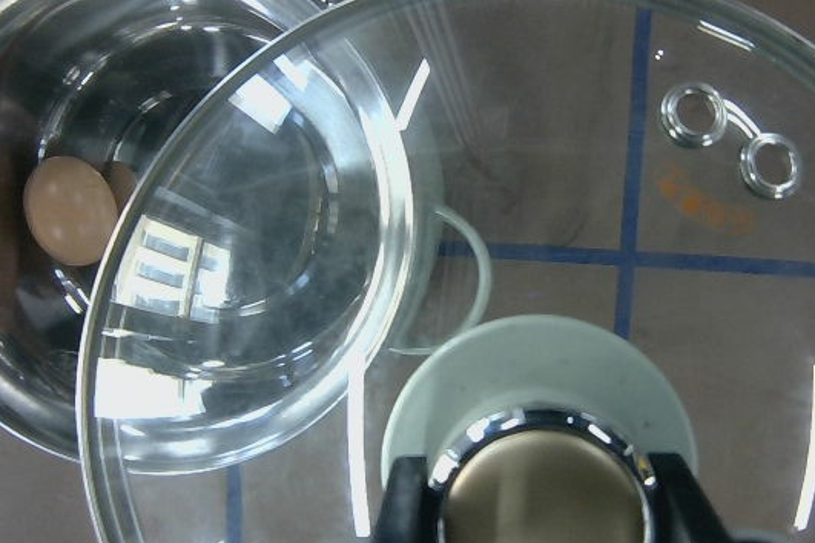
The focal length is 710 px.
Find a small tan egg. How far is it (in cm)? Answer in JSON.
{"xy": [68, 201], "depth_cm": 37.0}
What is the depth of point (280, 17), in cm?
30.8
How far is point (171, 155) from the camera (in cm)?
19.2
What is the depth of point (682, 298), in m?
0.440
